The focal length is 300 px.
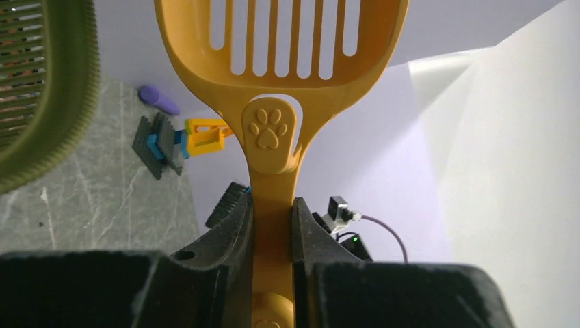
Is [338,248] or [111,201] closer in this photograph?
[338,248]

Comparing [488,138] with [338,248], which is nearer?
[338,248]

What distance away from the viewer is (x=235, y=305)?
0.268 ft

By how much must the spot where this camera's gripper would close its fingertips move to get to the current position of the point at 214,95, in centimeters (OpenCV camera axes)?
(-2.5, -4.7, -2.5)

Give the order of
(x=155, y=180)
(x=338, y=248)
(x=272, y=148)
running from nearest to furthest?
1. (x=338, y=248)
2. (x=272, y=148)
3. (x=155, y=180)

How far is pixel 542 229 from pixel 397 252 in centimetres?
55.8

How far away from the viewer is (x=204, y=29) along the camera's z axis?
138 mm

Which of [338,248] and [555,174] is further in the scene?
[555,174]

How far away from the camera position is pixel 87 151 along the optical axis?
55.6 centimetres

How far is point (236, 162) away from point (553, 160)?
3.856 ft

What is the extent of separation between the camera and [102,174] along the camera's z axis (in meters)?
0.582

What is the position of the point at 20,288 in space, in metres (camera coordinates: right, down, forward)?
(-0.030, 0.014, 0.033)

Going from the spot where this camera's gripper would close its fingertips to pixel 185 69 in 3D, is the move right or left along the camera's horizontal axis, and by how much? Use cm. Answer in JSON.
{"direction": "left", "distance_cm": 3.7}

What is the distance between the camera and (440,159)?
1.081 metres

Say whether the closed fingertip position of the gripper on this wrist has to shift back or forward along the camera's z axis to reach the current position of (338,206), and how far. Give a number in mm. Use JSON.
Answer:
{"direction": "forward", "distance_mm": 442}

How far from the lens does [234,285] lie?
8.1 centimetres

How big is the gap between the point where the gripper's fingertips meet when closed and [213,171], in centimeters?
96.7

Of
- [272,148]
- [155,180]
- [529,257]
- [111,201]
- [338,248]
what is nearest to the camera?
[338,248]

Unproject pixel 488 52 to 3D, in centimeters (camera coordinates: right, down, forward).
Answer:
(74.3, -42.2, 109.1)

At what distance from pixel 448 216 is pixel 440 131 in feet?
1.025

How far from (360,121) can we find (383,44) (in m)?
0.987

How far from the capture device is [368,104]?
1081 millimetres

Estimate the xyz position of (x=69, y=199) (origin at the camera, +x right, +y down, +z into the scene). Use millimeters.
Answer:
(-365, 55, 484)

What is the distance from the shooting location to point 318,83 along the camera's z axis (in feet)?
0.444

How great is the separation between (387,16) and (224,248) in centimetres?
11.2

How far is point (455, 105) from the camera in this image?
3.566 ft

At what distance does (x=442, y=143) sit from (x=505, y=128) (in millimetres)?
248
